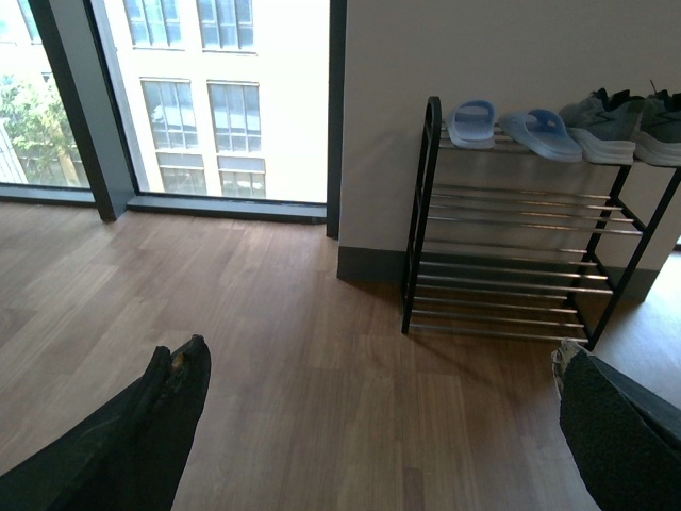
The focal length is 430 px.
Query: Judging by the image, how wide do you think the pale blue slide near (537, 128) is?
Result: Best guess: 3.2 inches.
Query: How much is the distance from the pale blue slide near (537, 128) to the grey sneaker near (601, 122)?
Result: About 4.2 inches.
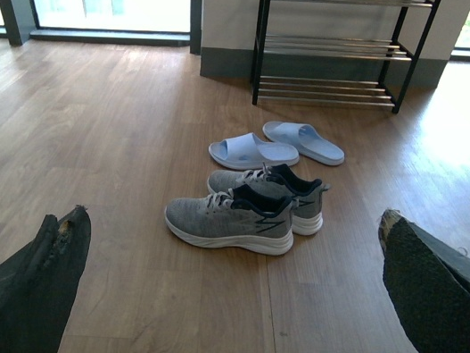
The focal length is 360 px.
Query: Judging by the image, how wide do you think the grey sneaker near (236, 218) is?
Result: Best guess: 4.3 inches.
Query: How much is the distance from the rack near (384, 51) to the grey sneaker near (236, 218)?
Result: About 36.4 inches.
